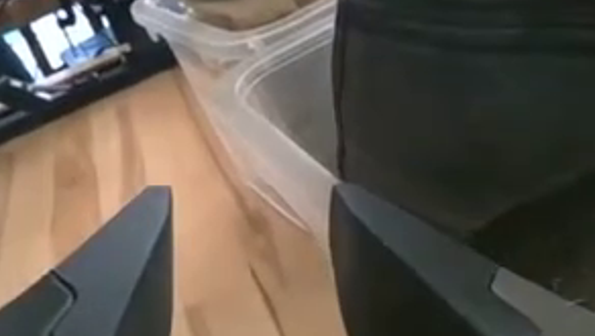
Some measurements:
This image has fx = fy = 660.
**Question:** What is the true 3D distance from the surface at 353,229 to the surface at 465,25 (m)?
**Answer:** 0.075

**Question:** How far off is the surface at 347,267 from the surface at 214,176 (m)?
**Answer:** 0.416

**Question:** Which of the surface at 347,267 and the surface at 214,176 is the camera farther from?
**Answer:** surface at 214,176

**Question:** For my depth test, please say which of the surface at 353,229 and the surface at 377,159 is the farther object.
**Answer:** surface at 377,159

